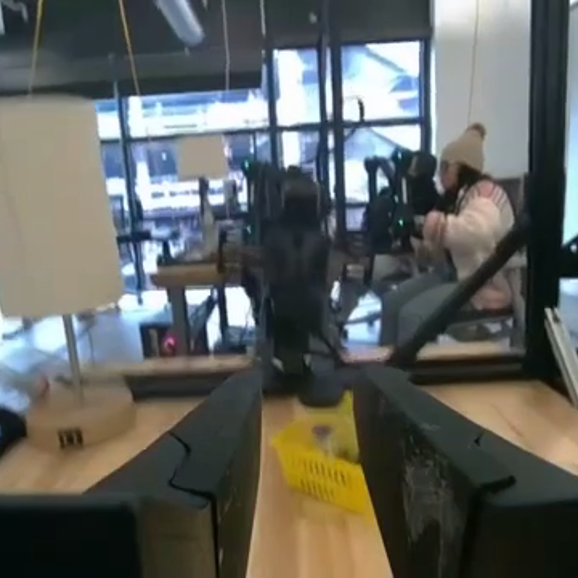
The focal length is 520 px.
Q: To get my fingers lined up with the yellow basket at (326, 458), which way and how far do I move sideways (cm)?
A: Around 4.5 centimetres to the right.
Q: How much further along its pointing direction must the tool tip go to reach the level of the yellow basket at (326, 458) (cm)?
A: 29.7 centimetres in the pointing direction.
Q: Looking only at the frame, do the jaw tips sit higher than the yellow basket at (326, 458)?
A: Yes.
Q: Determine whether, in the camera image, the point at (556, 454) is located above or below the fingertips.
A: In the camera image, the point at (556, 454) is below the fingertips.
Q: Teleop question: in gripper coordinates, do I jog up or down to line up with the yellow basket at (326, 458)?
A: The gripper should go down.
